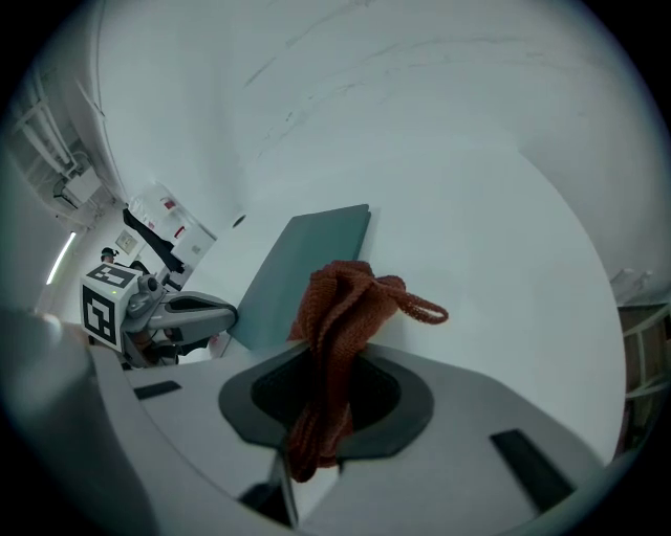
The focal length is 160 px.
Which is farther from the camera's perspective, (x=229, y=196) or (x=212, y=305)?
(x=229, y=196)

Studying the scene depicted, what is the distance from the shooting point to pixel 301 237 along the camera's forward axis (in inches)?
9.22

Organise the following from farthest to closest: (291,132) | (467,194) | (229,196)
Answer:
(229,196) > (291,132) > (467,194)

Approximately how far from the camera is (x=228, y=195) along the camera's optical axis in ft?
1.949

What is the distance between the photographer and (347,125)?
0.263 m

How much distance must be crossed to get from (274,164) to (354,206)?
34.7 cm

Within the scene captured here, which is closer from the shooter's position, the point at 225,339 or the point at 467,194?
the point at 467,194

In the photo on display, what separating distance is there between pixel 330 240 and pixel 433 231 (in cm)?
12.1

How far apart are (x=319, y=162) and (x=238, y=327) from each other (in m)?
0.392

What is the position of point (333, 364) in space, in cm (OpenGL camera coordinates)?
(-0.1, -5.8, -8.2)

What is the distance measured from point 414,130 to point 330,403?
0.402 metres

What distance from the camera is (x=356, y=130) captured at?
0.875ft

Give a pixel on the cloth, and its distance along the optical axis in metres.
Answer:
(341, 315), 0.092 metres

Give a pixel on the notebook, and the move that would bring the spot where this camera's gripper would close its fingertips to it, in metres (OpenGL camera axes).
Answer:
[305, 267], offset (-0.029, 0.049, -0.083)

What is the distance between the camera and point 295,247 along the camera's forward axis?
0.226 m

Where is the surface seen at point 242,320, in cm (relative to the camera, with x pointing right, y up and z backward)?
(-12.0, -7.4, -18.3)

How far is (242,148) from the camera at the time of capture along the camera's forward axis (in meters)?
0.379

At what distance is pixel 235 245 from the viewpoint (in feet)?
1.291

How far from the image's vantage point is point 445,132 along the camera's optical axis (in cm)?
20.5
